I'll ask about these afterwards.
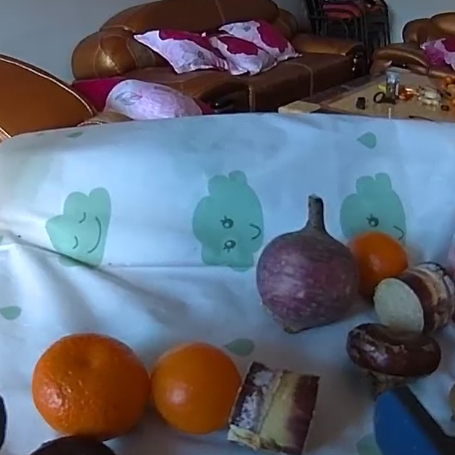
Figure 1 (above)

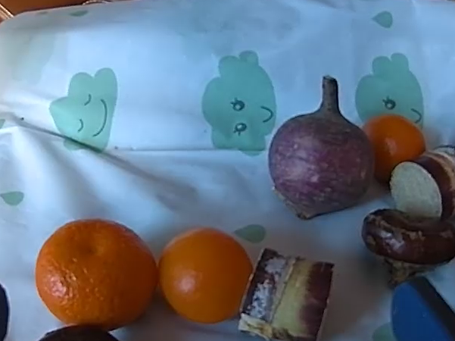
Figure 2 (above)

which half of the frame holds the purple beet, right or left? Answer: Right.
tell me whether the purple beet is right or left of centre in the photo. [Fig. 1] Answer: Right.
